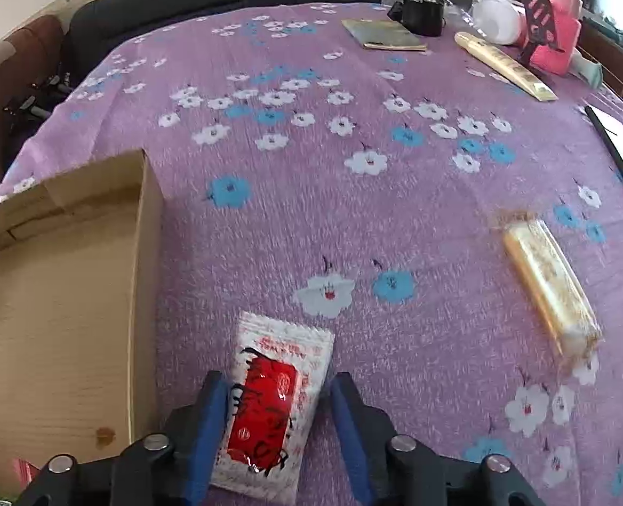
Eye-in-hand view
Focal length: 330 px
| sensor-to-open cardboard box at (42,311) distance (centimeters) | 13.9 |
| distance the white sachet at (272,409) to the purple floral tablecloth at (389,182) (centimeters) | 14.0 |
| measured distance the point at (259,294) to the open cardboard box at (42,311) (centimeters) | 13.1 |
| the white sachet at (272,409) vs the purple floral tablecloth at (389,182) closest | white sachet |
